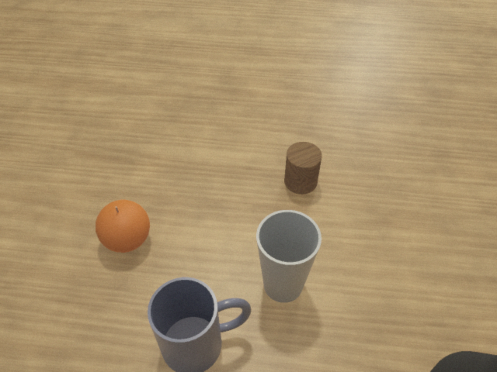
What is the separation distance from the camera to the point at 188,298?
55.5 centimetres

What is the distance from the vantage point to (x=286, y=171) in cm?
70.0

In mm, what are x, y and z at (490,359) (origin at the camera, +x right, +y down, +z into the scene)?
(161, 115, 331)

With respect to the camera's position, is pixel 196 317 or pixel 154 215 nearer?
pixel 196 317

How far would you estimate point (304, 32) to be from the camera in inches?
37.54

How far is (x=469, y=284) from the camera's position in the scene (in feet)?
2.049

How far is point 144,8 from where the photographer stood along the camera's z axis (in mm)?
1007

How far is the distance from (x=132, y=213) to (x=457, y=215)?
44.0 cm

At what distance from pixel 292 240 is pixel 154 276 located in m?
0.183

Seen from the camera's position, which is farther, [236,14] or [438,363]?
[236,14]

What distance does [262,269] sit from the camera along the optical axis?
0.565 m

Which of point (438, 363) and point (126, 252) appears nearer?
point (438, 363)

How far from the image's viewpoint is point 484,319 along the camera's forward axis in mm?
595

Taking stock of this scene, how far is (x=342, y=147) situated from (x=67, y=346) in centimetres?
47.3

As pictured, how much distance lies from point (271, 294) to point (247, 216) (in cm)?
12.8

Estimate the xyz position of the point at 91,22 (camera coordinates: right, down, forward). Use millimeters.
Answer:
(-309, -323, 977)

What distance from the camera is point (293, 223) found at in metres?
0.568
